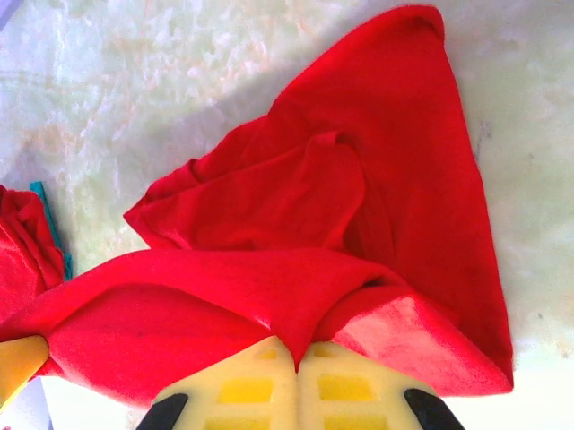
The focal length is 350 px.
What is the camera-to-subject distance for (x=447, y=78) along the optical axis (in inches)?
6.89

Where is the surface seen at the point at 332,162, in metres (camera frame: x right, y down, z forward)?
(0.026, -0.032, 0.213)

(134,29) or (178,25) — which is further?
(134,29)

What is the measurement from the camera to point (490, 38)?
0.172 m

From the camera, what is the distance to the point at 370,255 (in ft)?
0.695

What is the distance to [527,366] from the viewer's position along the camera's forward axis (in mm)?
186

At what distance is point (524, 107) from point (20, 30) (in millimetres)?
576

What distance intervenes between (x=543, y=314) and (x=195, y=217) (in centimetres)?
23.5

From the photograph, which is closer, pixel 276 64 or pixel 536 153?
pixel 536 153

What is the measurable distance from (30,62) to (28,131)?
0.095m

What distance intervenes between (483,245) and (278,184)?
0.133 m

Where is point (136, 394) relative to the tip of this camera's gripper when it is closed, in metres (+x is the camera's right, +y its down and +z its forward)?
(-0.073, 0.047, 0.069)

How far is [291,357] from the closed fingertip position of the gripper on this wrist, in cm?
1.7

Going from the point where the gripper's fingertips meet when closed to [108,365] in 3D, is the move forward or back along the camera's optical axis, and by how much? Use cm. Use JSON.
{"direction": "forward", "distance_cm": 7.8}

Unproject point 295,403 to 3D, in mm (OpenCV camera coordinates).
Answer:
(1, 32, 60)

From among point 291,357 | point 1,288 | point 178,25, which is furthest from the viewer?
point 1,288

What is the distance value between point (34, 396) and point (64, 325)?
0.668 metres

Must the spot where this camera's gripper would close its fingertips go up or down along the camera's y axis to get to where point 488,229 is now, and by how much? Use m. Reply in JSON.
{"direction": "up", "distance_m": 0.029}

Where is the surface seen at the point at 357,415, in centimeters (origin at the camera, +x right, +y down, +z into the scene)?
(1.1, 3.4, 5.8)

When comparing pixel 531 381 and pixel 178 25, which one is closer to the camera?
pixel 531 381

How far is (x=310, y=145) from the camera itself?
8.51 inches

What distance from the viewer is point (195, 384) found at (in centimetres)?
6.6

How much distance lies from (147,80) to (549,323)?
1.161 feet

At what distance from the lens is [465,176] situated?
0.183 metres

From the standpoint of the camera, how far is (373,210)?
20.6 cm

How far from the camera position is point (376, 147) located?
0.196 meters

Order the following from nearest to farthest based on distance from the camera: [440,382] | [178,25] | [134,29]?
[440,382], [178,25], [134,29]
